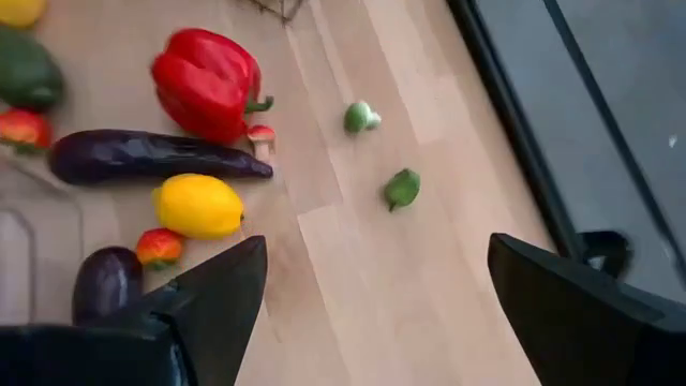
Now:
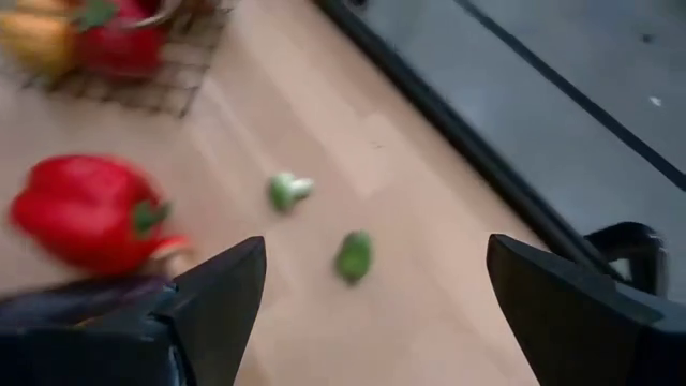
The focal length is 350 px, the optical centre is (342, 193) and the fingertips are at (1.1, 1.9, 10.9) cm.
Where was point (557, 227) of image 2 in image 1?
[561, 218]
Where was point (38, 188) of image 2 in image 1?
[175, 52]
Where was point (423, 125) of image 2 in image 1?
[484, 101]
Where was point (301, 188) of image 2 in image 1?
[375, 120]
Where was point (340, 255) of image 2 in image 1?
[389, 185]
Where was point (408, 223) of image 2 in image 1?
[448, 177]
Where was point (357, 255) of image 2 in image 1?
[405, 189]
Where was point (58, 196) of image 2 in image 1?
[193, 65]
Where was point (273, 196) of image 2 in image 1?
[347, 120]
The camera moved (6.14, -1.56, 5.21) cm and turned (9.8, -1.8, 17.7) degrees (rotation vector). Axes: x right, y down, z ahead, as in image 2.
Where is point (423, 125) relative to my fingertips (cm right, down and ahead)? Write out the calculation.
Match in image 1: (484, 101)
Lens distortion: small
Corrected for the turn = (484, 101) rotated by (-9.8, 1.8, -17.7) degrees = (466, 122)
Parallax in x = 466 - 423 = 43 px
Pixels from centre = 466 - 342 = 124 px
Depth = (focal length * move right - pixels from centre * move ahead) / parallax = (350 * 6.14 - 124 * 5.21) / 43 = (2149 - 646.04) / 43 = 1502.96 / 43 = 35.0 cm
Right of the camera = (x - centre x) * depth / focal length = (423 - 342) * 35.0 / 350 = 8.1 cm
Down from the camera = (y - centre y) * depth / focal length = (125 - 193) * 35.0 / 350 = -6.8 cm
From the fingertips = (right, down, depth) - fingertips = (8.1, -6.8, 35.0) - (1.1, 1.9, 10.9) = (7.0, -8.7, 24.1) cm
Is that point where the fingertips would close? no
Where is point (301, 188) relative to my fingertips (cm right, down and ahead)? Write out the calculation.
Match in image 1: (375, 120)
Lens distortion: small
Corrected for the turn = (375, 120) rotated by (-9.8, 1.8, -17.7) degrees = (371, 172)
Parallax in x = 371 - 301 = 70 px
Pixels from centre = 371 - 342 = 29 px
Depth = (focal length * move right - pixels from centre * move ahead) / parallax = (350 * 6.14 - 29 * 5.21) / 70 = (2149 - 151.09) / 70 = 1997.91 / 70 = 28.5 cm
Right of the camera = (x - centre x) * depth / focal length = (301 - 342) * 28.5 / 350 = -3.3 cm
Down from the camera = (y - centre y) * depth / focal length = (188 - 193) * 28.5 / 350 = -0.4 cm
From the fingertips = (right, down, depth) - fingertips = (-3.3, -0.4, 28.5) - (1.1, 1.9, 10.9) = (-4.4, -2.3, 17.6) cm
Is that point where the fingertips would close? no
